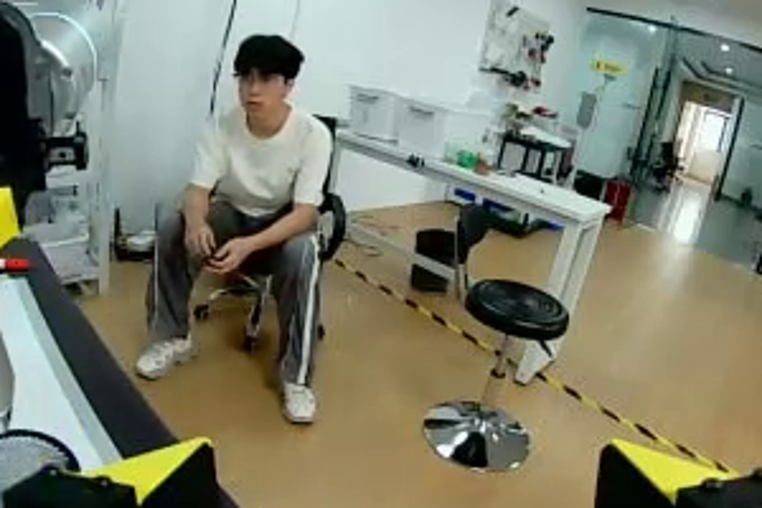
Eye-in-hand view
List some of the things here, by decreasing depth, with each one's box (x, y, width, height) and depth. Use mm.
- white storage box: [348, 86, 53, 56]; 2387 mm
- black office chair: [193, 117, 155, 234]; 2098 mm
- white desk: [335, 130, 275, 254]; 1888 mm
- black office chair: [422, 203, 147, 269]; 1744 mm

